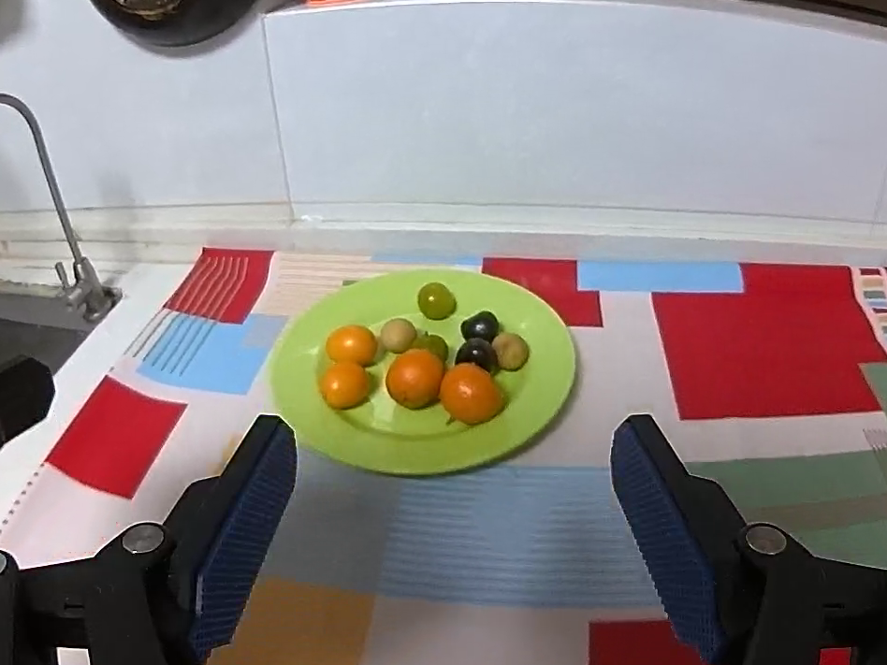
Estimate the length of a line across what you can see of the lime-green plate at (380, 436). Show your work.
Real size ≈ 21.9 cm
Edges: (270, 372), (574, 372)
Apparent size = 574 − 270 = 304 px
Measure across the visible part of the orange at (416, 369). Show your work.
Real size ≈ 4.0 cm
Edges: (405, 406), (423, 349)
Apparent size = √((423 − 405)² + (406 − 349)²) = 60 px
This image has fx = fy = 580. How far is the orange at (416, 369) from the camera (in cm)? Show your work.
Depth = focal length × real size / apparent size = 580 × 4.0 / 60 = 38.7 cm
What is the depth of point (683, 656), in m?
0.226
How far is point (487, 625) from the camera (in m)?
0.255
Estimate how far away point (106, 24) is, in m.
0.465
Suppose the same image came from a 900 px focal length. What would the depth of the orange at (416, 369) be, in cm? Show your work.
Depth = focal length × real size / apparent size = 900 × 4.0 / 60 = 60.0 cm
